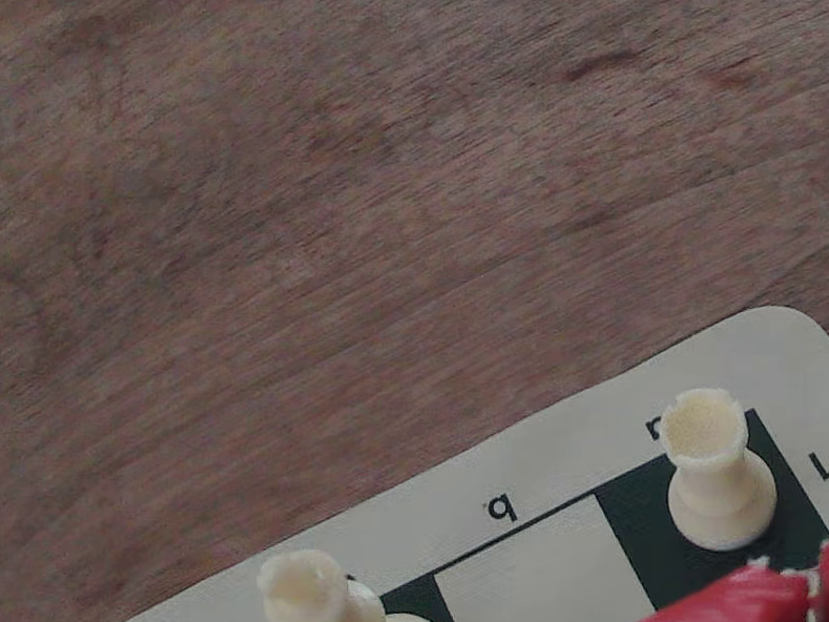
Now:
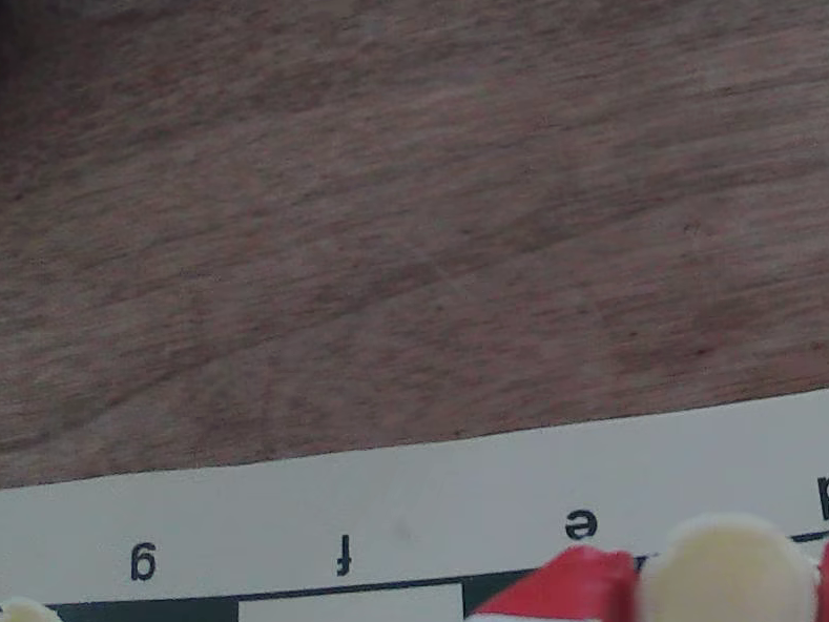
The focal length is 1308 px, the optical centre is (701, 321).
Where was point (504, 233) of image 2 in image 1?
[8, 538]
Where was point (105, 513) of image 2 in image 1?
out of view
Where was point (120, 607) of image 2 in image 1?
out of view
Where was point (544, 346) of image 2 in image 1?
[40, 605]
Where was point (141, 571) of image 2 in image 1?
out of view
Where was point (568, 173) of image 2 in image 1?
[33, 487]
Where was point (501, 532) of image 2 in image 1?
out of view
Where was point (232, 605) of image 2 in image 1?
out of view
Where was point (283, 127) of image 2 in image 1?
out of view
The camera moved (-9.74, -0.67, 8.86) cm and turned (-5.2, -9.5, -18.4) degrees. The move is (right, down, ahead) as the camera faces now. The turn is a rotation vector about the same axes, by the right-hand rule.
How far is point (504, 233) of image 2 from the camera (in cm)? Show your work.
In image 1: (8, 538)
Lens distortion: too large to triangulate
Depth by eye ≈ 21.7 cm
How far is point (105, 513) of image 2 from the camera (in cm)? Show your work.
In image 1: out of view, so can't triangulate
Depth by eye ≈ 19.8 cm
